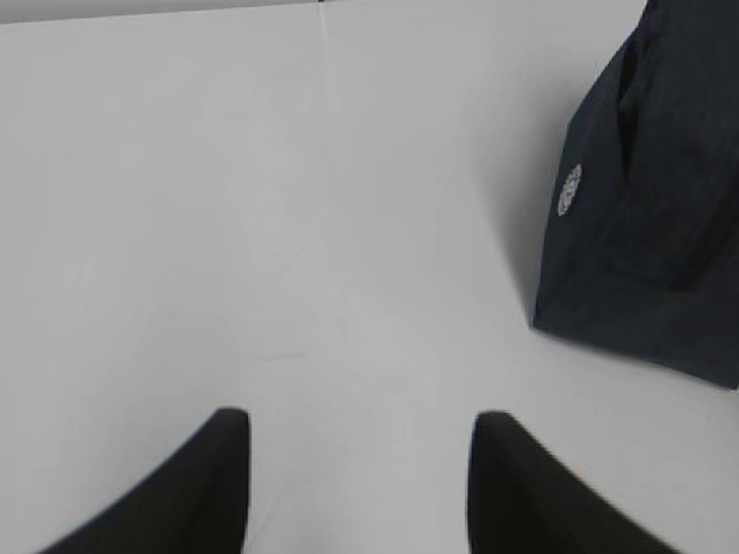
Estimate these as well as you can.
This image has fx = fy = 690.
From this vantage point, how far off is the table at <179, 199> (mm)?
493 mm

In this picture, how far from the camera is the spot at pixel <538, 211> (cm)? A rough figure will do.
49 cm

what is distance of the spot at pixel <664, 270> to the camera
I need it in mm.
334 mm

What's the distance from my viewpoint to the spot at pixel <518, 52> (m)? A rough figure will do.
0.63 m

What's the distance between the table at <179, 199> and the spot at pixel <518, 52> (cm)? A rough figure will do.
34 cm

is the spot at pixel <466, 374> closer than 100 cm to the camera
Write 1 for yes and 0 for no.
1

